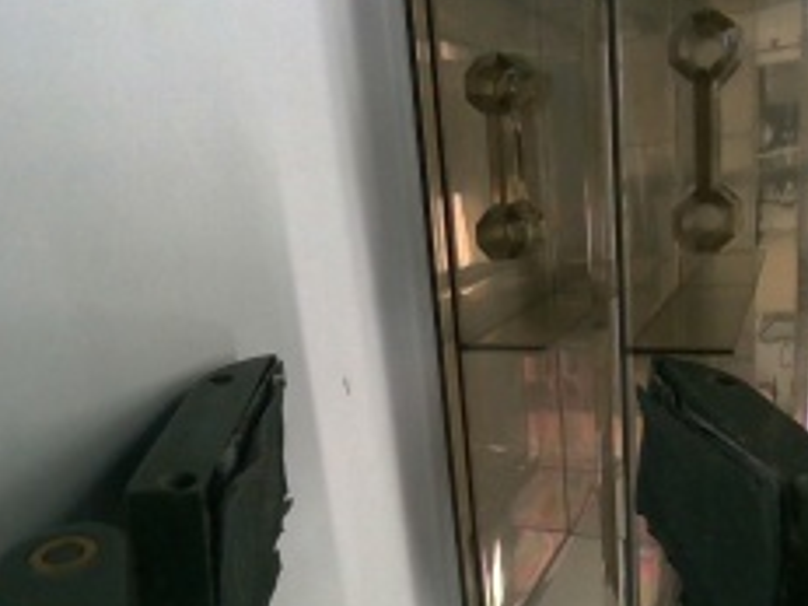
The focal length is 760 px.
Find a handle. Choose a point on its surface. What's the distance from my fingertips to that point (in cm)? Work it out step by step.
Where the fingertips would meet: pixel (457, 415), depth ~ 11.2 cm
Handle: pixel (704, 36), depth ~ 11.1 cm
Ahead = object depth - fingertip depth = 11.1 - 11.2 = -0.1 cm
Right of the fingertips ~ 3.6 cm
Down from the fingertips ~ -5.5 cm
Straight-line distance = sqrt(ahead**2 + right**2 + down**2) = sqrt((-0.1)**2 + 3.6**2 + (-5.5)**2) = 6.6 cm
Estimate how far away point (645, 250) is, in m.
0.13
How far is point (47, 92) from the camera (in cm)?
7.8
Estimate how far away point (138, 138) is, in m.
0.09
